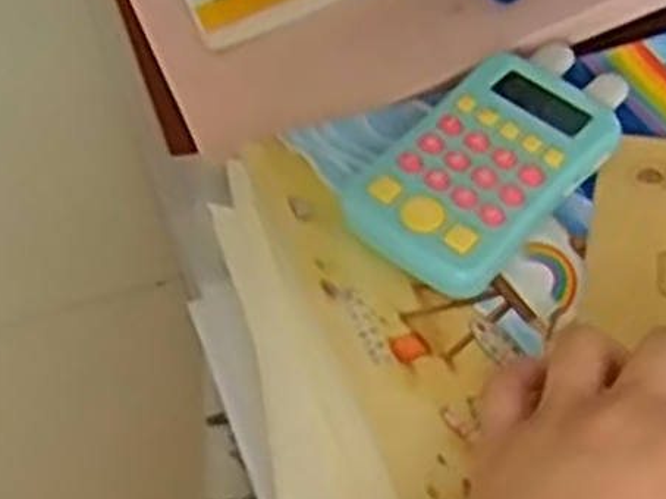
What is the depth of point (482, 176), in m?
0.47
